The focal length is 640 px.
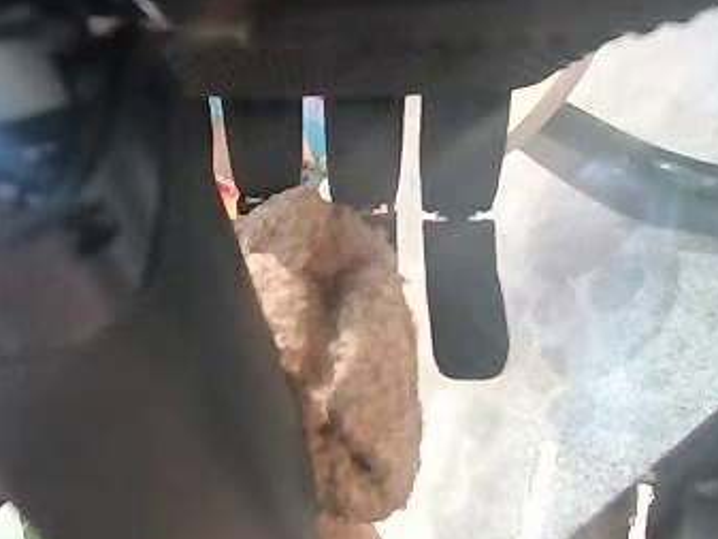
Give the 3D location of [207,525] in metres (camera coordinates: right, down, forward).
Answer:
(-0.017, 0.028, 0.069)

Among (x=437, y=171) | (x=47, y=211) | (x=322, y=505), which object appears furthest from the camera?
(x=437, y=171)

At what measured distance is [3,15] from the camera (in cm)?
4.9

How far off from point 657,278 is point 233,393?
0.775 m

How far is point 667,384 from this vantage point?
68.5 cm

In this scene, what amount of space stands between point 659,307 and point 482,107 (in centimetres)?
70.4

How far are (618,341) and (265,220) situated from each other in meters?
0.730

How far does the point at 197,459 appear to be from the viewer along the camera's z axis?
2.50 inches

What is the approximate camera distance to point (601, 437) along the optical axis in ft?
2.366

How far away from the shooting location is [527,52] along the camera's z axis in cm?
6.5

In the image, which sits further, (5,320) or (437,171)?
(437,171)

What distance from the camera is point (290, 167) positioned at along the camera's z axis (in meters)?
0.130

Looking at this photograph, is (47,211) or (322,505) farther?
(322,505)

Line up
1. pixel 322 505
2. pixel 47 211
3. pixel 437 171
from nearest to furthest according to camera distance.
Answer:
1. pixel 47 211
2. pixel 322 505
3. pixel 437 171

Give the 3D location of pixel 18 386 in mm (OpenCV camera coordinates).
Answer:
(-29, 10, 52)

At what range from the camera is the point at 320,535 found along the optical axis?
0.092 m

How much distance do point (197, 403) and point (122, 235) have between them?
0.019 m

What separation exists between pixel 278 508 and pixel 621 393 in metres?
0.723

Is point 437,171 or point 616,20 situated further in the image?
point 437,171

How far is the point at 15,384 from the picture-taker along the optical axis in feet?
0.171

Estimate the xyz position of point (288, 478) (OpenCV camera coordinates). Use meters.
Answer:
(-0.008, 0.024, 0.074)

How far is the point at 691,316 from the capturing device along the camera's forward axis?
2.293 ft
